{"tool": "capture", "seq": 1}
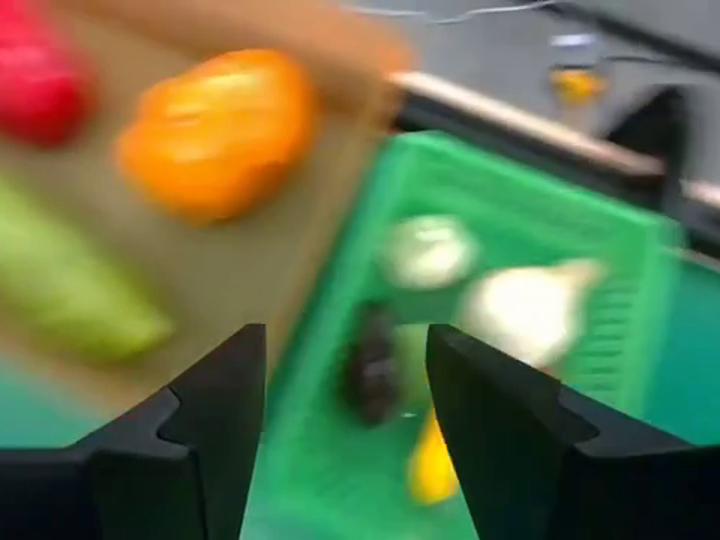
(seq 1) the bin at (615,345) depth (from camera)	0.186 m
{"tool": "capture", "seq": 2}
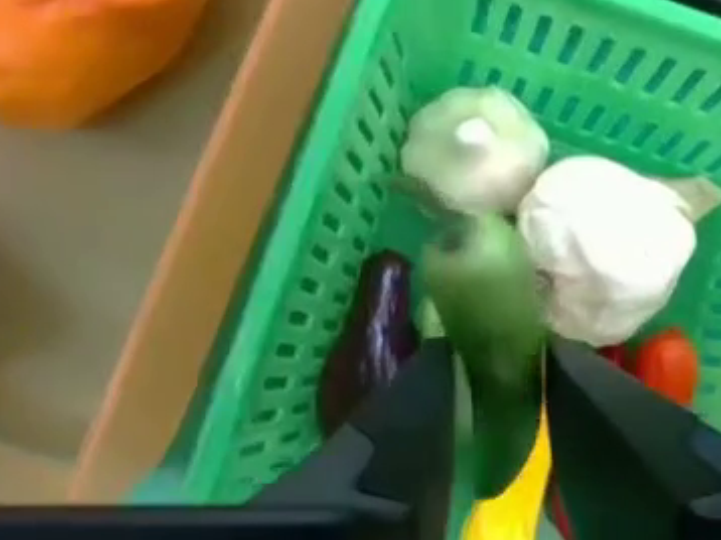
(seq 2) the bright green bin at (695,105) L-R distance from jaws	0.046 m to the right
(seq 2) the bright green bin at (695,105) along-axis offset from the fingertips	0.060 m
